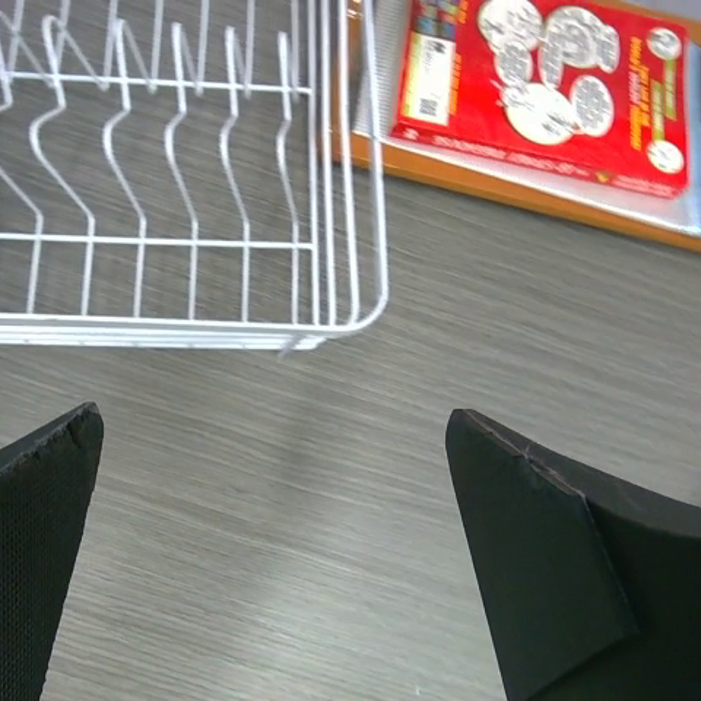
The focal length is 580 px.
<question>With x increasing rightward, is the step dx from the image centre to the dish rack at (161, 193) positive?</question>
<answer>no</answer>
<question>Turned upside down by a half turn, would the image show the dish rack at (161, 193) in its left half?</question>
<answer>no</answer>
